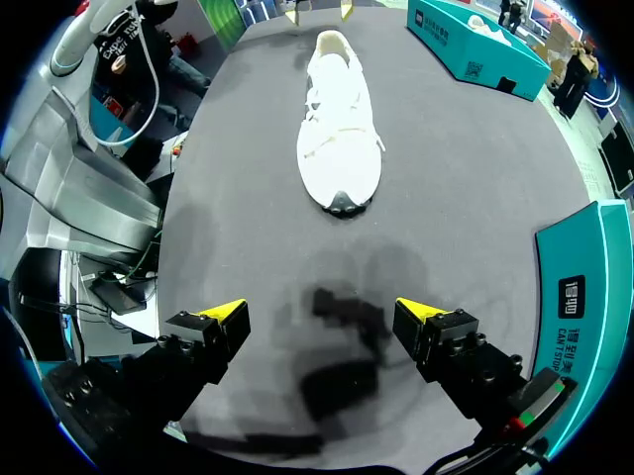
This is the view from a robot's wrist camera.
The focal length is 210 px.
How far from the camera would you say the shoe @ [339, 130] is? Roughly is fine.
about 21cm

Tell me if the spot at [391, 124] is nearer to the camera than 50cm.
yes

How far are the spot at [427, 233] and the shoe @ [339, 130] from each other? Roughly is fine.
about 16cm

